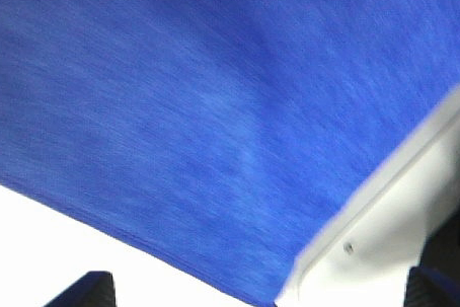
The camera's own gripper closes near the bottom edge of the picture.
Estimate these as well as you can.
The left-right offset of the large royal-blue microfibre towel located at (190, 105) with respect to the end effector is 2.5cm to the left.
The large royal-blue microfibre towel located at (190, 105) has a depth from the camera of 19.0cm.
